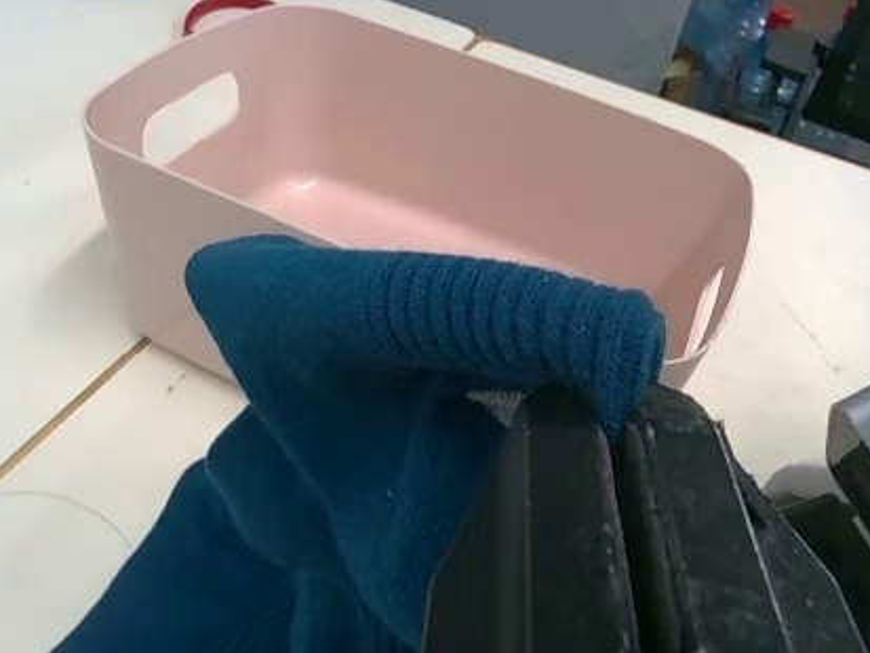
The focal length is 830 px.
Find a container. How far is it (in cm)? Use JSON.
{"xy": [369, 135], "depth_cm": 42.9}
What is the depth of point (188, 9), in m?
0.58
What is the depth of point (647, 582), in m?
0.06
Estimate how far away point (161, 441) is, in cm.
30.5
